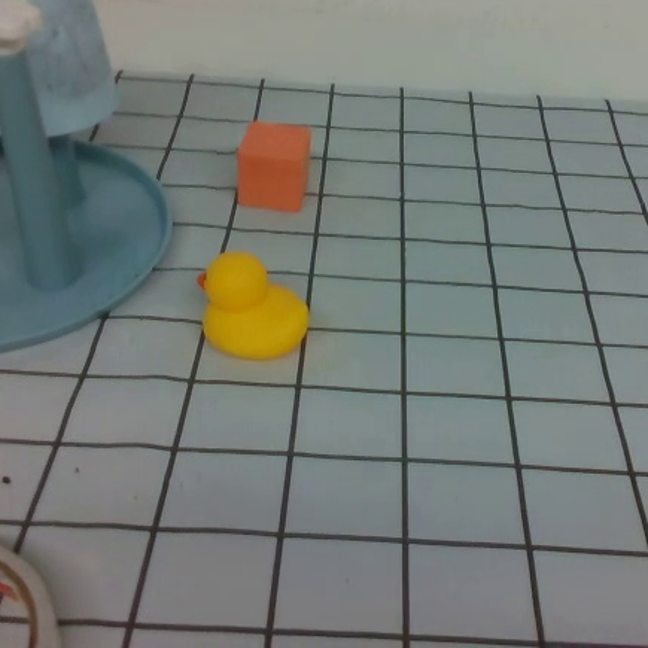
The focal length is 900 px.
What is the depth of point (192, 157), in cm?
49.9
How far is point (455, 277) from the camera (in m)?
0.442
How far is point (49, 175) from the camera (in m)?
0.371
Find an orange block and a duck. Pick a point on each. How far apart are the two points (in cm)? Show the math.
Orange block: pixel (274, 149), depth ≈ 45.3 cm
Duck: pixel (255, 319), depth ≈ 38.3 cm
Gap across the image ≈ 8.4 cm
Depth gap = 45.3 - 38.3 = 7.0 cm
Total distance = sqrt(gap across the image^2 + depth gap^2) = sqrt(8.4^2 + 7.0^2) = 10.9 cm
